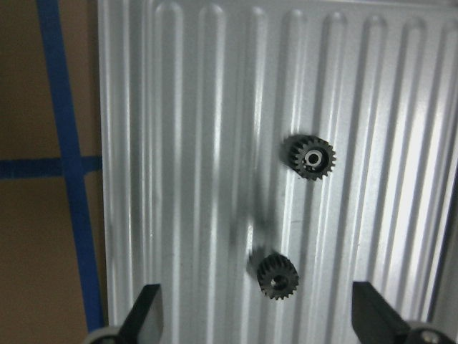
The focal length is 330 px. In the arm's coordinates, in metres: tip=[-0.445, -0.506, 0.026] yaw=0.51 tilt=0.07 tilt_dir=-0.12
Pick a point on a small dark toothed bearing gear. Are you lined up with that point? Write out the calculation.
Small dark toothed bearing gear: pixel (277, 274)
Going straight down, the gripper lands at: (247, 263)
Offset right in the image ~ 0.015 m
Offset up in the image ~ -0.002 m
Image right, in the arm's axes = (cos(yaw), sin(yaw)) = (cos(0.51), sin(0.51)) = (0.873, 0.488)
Image up, in the arm's axes = (-sin(yaw), cos(yaw)) = (-0.488, 0.873)
Move = offset right * image right + offset up * image up = 0.015 * (0.873, 0.488) + (-0.002) * (-0.488, 0.873) = (0.014, 0.006) m
New position = tip + move = (-0.445, -0.506) + (0.014, 0.006) = (-0.431, -0.500) m
Length of the move = sqrt(0.014**2 + 0.006**2) = 0.015 m
Lined up (within 0.02 m)? 0.015 < 0.02, so yes
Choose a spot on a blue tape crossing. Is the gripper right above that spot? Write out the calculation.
Blue tape crossing: pixel (86, 254)
Going straight down, the gripper lands at: (247, 263)
Offset right in the image ~ -0.090 m
Offset up in the image ~ 0.010 m
Image right, in the arm's axes = (cos(yaw), sin(yaw)) = (cos(0.51), sin(0.51)) = (0.873, 0.488)
Image up, in the arm's axes = (-sin(yaw), cos(yaw)) = (-0.488, 0.873)
Move = offset right * image right + offset up * image up = -0.090 * (0.873, 0.488) + 0.010 * (-0.488, 0.873) = (-0.083, -0.035) m
New position = tip + move = (-0.445, -0.506) + (-0.083, -0.035) = (-0.528, -0.541) m
Length of the move = sqrt((-0.083)**2 + (-0.035)**2) = 0.090 m
Lined up (within 0.02 m)? 0.090 >= 0.02, so no
